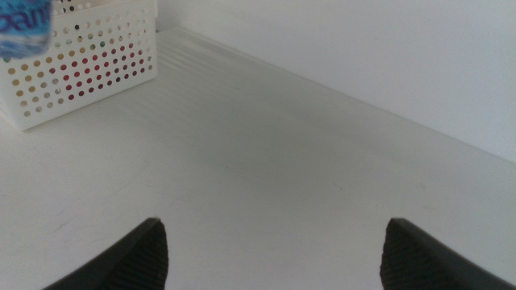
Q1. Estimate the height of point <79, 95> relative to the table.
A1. It's 1.0 inches up.

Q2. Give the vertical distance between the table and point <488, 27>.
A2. Its height is 6.5 inches.

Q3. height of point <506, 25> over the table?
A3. Its height is 6.8 inches.

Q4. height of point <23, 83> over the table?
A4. It's 2.8 inches up.

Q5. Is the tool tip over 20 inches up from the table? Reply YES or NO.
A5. NO.

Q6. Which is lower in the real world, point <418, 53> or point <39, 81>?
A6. Point <39, 81> is lower.

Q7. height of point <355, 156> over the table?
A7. Its height is 0.0 inches.

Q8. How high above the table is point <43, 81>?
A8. Its height is 2.6 inches.

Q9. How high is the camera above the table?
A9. The camera is at 12.1 inches.

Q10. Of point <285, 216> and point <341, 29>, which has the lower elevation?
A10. It's point <285, 216>.

